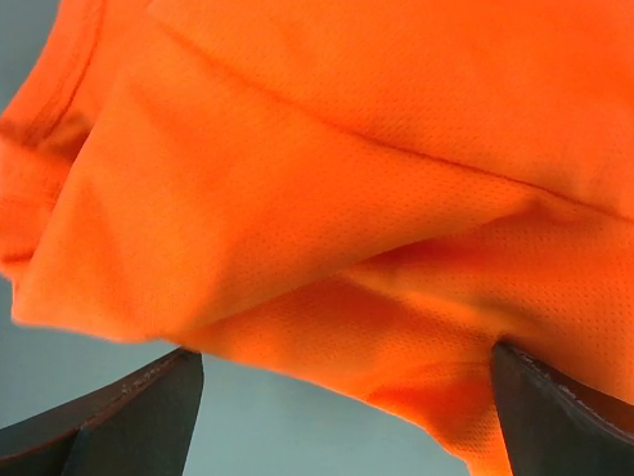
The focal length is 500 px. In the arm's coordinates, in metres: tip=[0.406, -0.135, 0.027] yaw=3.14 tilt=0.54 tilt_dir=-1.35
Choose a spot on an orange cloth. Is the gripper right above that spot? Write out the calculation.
Orange cloth: pixel (337, 185)
Spot straight below the gripper: (345, 357)
Error right in the picture ≈ 0.000 m
Error up in the picture ≈ 0.052 m
Picture right, in the arm's axes = (cos(yaw), sin(yaw)) = (cos(3.14), sin(3.14)) = (-1.000, 0.002)
Picture up, in the arm's axes = (-sin(yaw), cos(yaw)) = (-0.002, -1.000)
Move = error right × picture right + error up × picture up = 0.000 × (-1.000, 0.002) + 0.052 × (-0.002, -1.000) = (0.000, -0.052) m
Target = tip + move = (0.406, -0.135) + (0.000, -0.052) = (0.406, -0.187) m
Length of the move = √(0.000² + (-0.052)²) = 0.052 m
Lined up (within 0.02 m)? 0.052 ≥ 0.02, so no
